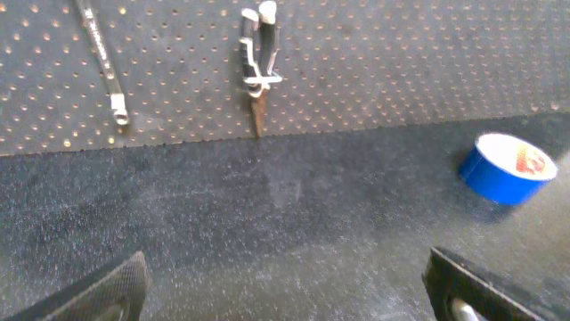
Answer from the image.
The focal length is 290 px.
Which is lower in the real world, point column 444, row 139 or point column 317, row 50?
Point column 444, row 139.
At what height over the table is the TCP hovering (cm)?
Approximately 17.5 cm.
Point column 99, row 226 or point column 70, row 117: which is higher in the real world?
Point column 70, row 117.
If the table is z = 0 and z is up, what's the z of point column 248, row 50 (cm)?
Approximately 14.4 cm.
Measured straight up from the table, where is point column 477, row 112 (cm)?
Approximately 2.1 cm.
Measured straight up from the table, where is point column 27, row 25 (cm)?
Approximately 15.3 cm.
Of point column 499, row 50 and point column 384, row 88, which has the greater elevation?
Point column 499, row 50.
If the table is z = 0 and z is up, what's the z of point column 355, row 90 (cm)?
Approximately 6.8 cm.
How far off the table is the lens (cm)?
Approximately 26.6 cm.
